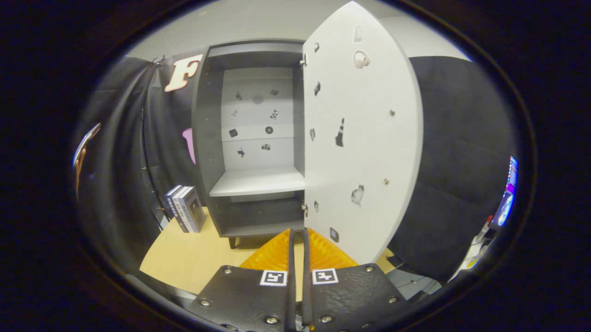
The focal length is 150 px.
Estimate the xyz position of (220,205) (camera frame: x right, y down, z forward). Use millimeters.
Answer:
(-330, 163, 559)

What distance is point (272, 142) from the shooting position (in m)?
0.725

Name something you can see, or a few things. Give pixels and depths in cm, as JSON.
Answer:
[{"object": "cabinet", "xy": [251, 138], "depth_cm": 69.1}]

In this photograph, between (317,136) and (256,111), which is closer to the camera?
(317,136)

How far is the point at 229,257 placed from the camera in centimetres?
49.6

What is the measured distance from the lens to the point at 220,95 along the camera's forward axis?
569mm

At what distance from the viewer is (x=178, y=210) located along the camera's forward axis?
548mm

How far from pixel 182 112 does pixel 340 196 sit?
88.2 centimetres

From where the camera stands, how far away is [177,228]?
627 millimetres

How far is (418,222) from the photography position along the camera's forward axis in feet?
2.302

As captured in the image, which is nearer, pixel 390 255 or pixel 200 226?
pixel 390 255

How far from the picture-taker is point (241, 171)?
70.6cm

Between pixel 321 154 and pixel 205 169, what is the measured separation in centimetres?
39.1

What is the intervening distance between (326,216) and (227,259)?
483 mm

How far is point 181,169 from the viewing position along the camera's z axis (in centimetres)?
67.3

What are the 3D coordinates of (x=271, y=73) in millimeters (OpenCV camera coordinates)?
(-140, -578, 604)

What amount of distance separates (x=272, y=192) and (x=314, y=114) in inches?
12.75

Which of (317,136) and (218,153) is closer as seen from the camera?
(317,136)
